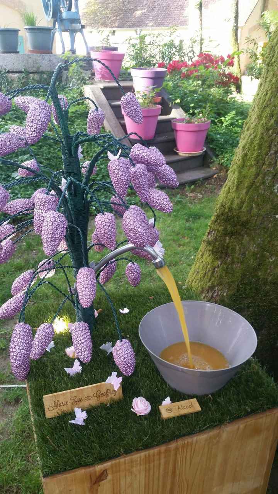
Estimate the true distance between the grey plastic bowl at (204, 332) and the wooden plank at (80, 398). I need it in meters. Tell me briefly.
Just about 0.46 metres.
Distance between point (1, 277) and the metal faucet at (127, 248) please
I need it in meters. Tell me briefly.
approx 1.48 metres
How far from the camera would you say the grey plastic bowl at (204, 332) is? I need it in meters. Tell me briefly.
It's roughly 1.73 metres from the lens.
